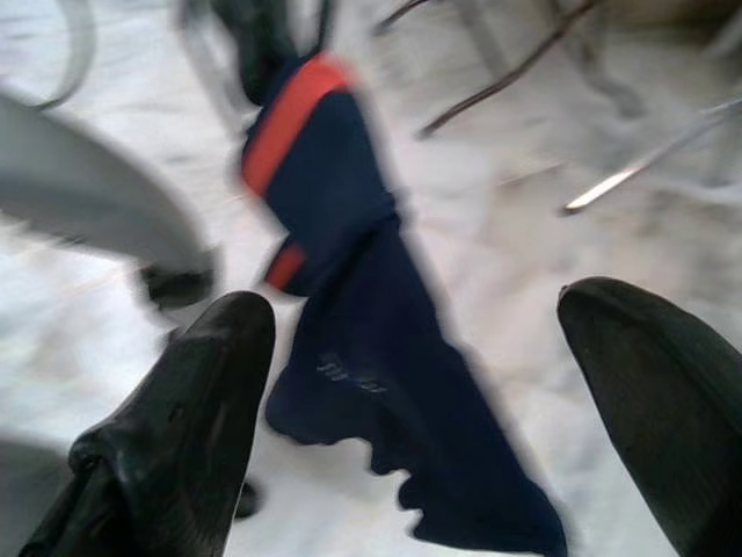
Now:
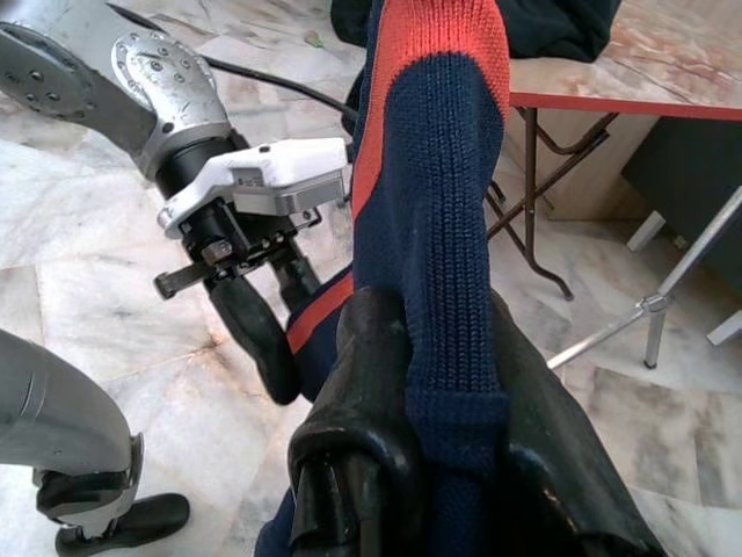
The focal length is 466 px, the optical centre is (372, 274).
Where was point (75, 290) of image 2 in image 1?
[132, 139]
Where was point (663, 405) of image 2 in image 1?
[729, 223]
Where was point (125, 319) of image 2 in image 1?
[184, 164]
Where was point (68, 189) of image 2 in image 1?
[103, 38]
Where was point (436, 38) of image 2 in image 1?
moved
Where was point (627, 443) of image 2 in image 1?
[682, 260]
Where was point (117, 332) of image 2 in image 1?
[178, 176]
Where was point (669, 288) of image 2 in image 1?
out of view
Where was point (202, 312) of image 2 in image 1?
hidden
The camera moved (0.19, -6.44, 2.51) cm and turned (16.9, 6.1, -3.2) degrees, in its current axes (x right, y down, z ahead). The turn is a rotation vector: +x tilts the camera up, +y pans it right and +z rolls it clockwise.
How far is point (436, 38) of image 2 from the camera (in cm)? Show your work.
Same point in image 1: it moved, so can't triangulate
Depth by eye ≈ 7.1 cm
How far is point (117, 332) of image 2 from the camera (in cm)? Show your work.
Same point in image 1: (178, 176)
Lens distortion: small
Corrected for the turn = (178, 176) rotated by (-16.9, -6.1, 3.2) degrees = (124, 301)
Shift in y = 301 − 332 = -31 px
Pixels from centre = 301 − 274 = 27 px
Depth = (focal length × move down − pixels from centre × move ahead) ÷ shift = (466 × (-6.44) − 27 × 2.51) ÷ (-31) = (-3001.04 − 67.77) ÷ (-31) = -3068.81 ÷ (-31) = 99.0 cm
